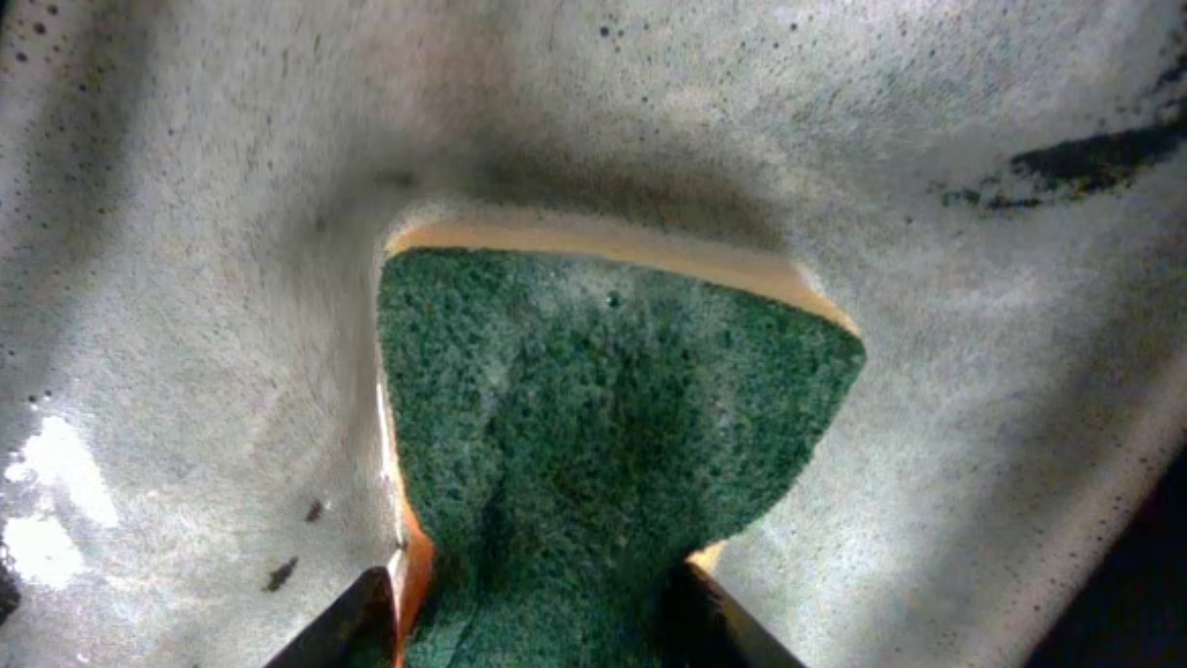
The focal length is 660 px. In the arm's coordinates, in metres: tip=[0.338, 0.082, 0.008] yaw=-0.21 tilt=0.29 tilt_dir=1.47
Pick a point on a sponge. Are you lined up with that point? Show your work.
Sponge: pixel (619, 390)
Going straight down, the gripper lands at: (531, 602)
Gap right in the picture ≈ 0.010 m
Gap up in the picture ≈ 0.034 m
Picture right, in the arm's axes = (cos(yaw), sin(yaw)) = (cos(-0.21), sin(-0.21)) = (0.978, -0.208)
Picture up, in the arm's axes = (-sin(yaw), cos(yaw)) = (0.208, 0.978)
Move = gap right × picture right + gap up × picture up = 0.010 × (0.978, -0.208) + 0.034 × (0.208, 0.978) = (0.017, 0.031) m
New position = tip + move = (0.338, 0.082) + (0.017, 0.031) = (0.355, 0.113) m
Length of the move = √(0.017² + 0.031²) = 0.035 m
Lined up (within 0.02 m)? 0.035 ≥ 0.02, so no
